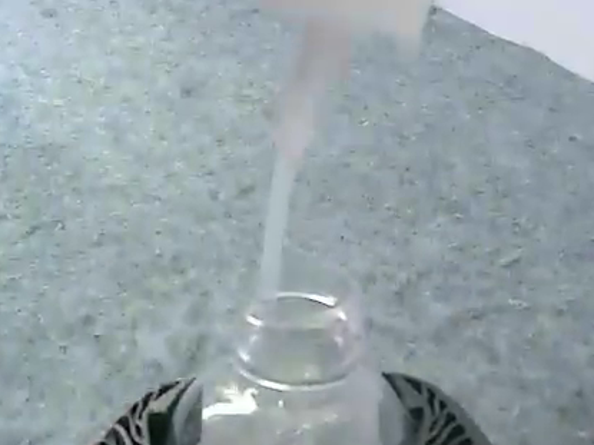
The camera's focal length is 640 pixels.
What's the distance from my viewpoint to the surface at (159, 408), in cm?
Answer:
Roughly 11.0 cm.
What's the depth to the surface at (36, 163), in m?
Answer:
0.324 m, roughly.
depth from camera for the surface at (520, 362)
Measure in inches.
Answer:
The camera is 10.1 in from the surface at (520, 362).
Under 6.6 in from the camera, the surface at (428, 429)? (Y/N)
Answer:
Y
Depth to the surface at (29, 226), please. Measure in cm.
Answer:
29.9 cm from the camera.
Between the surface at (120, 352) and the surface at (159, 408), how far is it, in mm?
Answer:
Best guess: 154 mm.
